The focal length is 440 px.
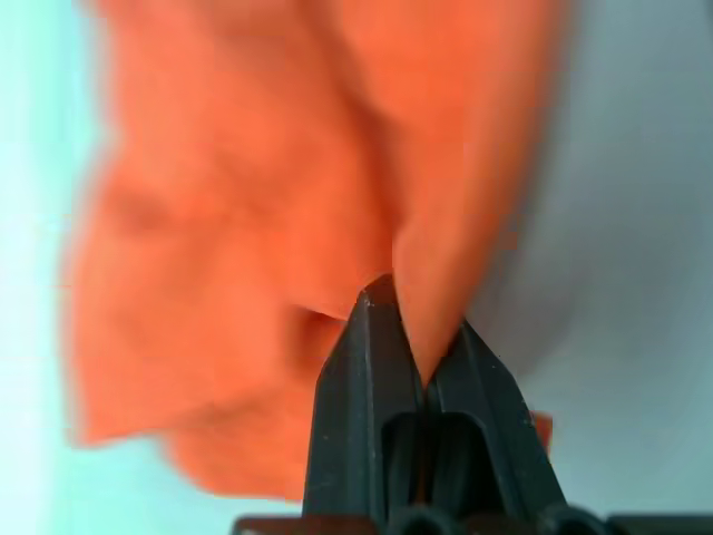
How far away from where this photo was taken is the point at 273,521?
5.0 centimetres

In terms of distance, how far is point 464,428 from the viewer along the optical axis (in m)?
0.061

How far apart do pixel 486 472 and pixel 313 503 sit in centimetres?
2.3

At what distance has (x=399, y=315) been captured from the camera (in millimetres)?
72

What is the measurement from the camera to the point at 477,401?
0.204ft

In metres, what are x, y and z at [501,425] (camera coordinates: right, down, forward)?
(0.020, 0.022, 0.061)

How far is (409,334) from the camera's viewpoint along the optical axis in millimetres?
69

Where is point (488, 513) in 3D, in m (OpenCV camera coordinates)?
(0.017, 0.031, 0.054)

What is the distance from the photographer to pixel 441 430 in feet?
0.204

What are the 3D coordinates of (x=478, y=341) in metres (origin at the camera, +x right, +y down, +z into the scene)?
(0.020, 0.012, 0.070)

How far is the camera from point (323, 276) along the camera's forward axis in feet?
0.316

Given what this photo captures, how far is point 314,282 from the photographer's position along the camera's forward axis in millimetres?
98

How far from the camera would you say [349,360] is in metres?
0.067
